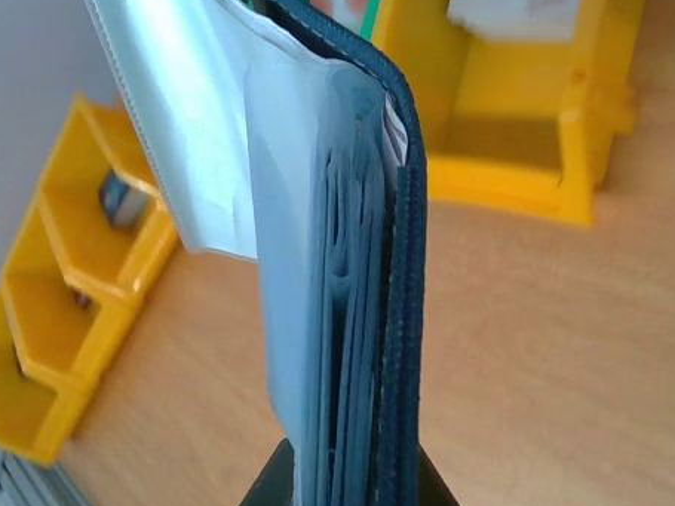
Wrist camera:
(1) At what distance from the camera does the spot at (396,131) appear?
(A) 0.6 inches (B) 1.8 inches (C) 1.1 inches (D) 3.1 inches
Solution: (D)
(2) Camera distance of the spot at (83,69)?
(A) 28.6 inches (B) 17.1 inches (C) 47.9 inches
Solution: (A)
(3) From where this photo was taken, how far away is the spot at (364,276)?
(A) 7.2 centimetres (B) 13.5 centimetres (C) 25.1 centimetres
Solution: (A)
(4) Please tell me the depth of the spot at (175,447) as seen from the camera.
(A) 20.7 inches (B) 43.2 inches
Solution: (A)
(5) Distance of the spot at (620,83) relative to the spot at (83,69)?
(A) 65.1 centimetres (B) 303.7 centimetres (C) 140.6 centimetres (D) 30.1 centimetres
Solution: (A)
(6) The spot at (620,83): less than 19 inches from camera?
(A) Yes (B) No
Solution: (A)
